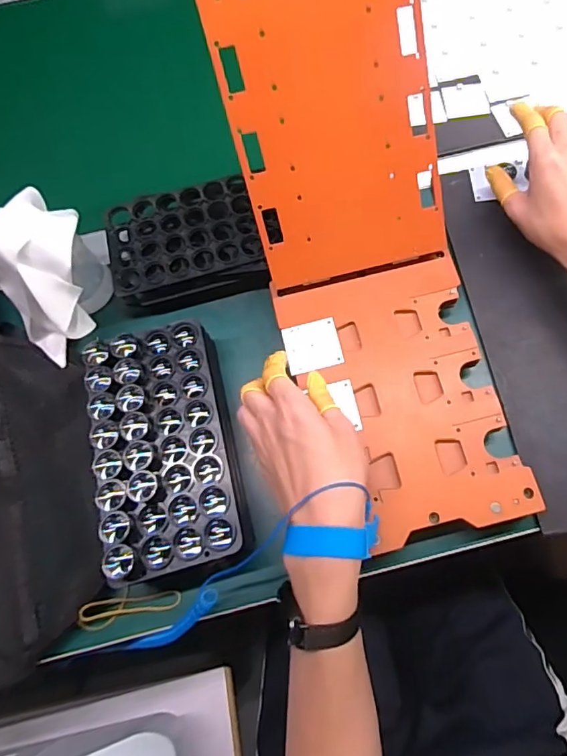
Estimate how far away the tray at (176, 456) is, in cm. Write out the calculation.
Endpoints: (134, 333), (181, 572)
Actual size ≈ 20.1 cm
Size in the image = √((181 − 134)² + (572 − 333)²) = 244 px
Focal length ≈ 510 px
Distance = focal length × actual size / size in the image = 510 × 20.1 / 244 = 42.0 cm
